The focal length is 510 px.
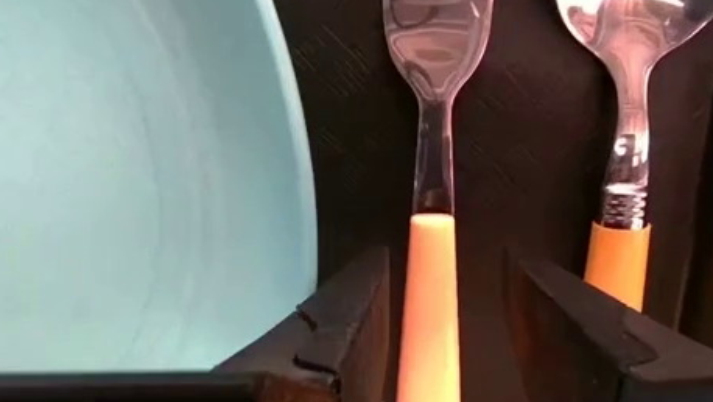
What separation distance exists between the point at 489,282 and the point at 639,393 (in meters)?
0.078

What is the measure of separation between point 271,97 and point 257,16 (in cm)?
1.7

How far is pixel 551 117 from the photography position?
0.384 feet

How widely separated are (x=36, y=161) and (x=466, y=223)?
0.108 meters

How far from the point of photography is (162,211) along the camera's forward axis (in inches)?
5.16

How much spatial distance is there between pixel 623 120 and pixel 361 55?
0.063 meters

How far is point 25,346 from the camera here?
0.485ft

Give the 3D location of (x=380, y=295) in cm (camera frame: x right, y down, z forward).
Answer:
(0.4, 1.6, 8.5)

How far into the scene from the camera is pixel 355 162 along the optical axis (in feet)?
0.413

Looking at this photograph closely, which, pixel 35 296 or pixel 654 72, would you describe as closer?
pixel 654 72

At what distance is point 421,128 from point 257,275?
0.052 metres

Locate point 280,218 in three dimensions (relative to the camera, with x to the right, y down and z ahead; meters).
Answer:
(-0.017, 0.004, 0.116)

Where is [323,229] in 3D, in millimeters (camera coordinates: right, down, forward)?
(-8, 7, 132)

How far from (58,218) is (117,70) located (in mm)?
43

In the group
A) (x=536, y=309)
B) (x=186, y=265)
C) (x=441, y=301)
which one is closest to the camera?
(x=536, y=309)

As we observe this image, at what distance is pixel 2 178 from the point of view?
0.440ft

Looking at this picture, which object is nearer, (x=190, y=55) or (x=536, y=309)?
(x=536, y=309)

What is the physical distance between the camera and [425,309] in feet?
0.353

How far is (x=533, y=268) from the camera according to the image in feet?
0.291

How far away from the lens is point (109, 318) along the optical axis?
0.467ft

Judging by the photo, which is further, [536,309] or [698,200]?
[698,200]

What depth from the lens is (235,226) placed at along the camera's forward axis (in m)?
0.125

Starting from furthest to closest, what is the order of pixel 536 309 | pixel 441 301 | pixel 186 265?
pixel 186 265 → pixel 441 301 → pixel 536 309
